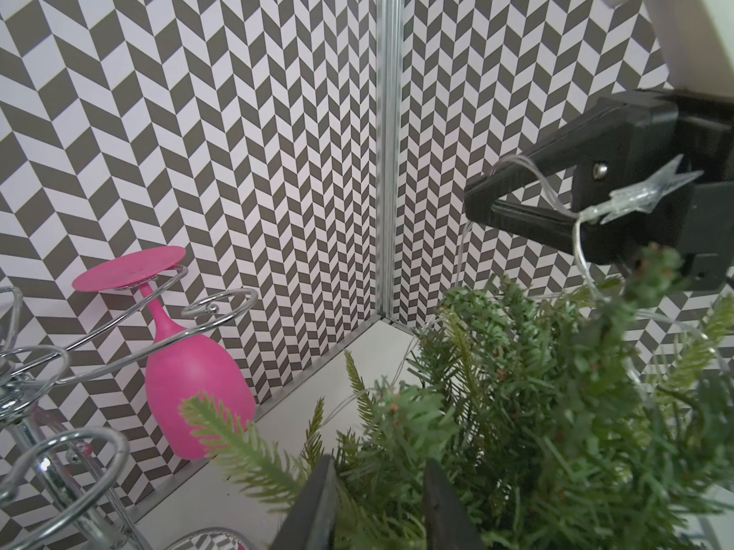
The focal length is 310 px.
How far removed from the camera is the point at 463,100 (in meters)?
0.503

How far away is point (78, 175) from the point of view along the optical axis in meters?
0.272

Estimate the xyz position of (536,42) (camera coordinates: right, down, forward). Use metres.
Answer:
(0.222, -0.288, 0.424)

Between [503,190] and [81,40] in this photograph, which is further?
[81,40]

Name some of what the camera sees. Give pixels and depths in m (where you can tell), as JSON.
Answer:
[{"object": "star bulb", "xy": [649, 191], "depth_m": 0.133}, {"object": "string light", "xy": [577, 235]}]

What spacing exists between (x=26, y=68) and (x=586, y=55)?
1.890ft

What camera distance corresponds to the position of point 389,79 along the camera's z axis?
539 millimetres

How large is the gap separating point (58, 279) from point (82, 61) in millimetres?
187

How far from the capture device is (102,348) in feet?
1.094

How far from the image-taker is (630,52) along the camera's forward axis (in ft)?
1.245

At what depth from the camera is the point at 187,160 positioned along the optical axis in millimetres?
340

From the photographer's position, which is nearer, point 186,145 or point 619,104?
point 619,104

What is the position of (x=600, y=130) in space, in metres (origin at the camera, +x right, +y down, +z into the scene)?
(0.100, -0.058, 0.139)

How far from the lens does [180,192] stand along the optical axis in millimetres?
345

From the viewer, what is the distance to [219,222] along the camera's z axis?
1.294 ft

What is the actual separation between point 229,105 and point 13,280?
265mm

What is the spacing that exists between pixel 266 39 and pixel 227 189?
0.573 ft
